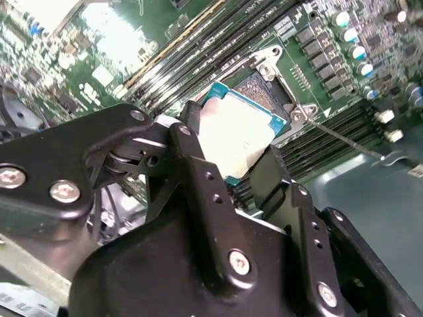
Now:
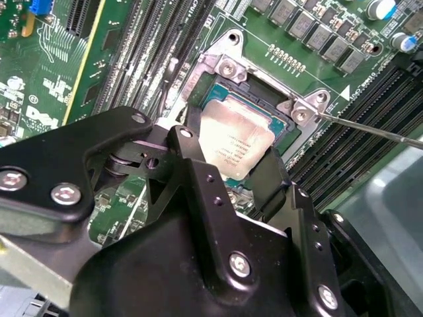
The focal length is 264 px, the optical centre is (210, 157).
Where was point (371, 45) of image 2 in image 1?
[351, 88]
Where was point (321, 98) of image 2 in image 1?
[312, 109]
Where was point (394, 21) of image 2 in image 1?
[368, 79]
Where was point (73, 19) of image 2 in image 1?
out of view
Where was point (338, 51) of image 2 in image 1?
[333, 84]
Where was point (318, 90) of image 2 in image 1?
[312, 104]
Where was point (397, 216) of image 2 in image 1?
[331, 199]
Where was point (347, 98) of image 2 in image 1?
[326, 116]
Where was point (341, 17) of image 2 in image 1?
[341, 64]
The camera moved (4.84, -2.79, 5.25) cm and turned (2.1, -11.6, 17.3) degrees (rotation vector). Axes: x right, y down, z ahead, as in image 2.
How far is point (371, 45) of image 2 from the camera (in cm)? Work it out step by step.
In image 1: (351, 88)
Lens distortion: small
Corrected for the turn = (351, 88) rotated by (-2.1, 11.6, -17.3) degrees = (395, 38)
Shift in x = 395 - 371 = 24 px
Pixels from centre = 395 - 210 = 185 px
Depth = (focal length * move right - pixels from centre * move ahead) / shift = (264 * 4.84 - 185 * 5.25) / 24 = (1277.76 - 971.25) / 24 = 306.51 / 24 = 12.8 cm
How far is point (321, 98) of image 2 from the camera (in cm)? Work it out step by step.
In image 1: (312, 109)
Lens distortion: small
Corrected for the turn = (312, 109) rotated by (-2.1, 11.6, -17.3) degrees = (357, 75)
Shift in x = 357 - 321 = 36 px
Pixels from centre = 357 - 210 = 147 px
Depth = (focal length * move right - pixels from centre * move ahead) / shift = (264 * 4.84 - 147 * 5.25) / 36 = (1277.76 - 771.75) / 36 = 506.01 / 36 = 14.1 cm
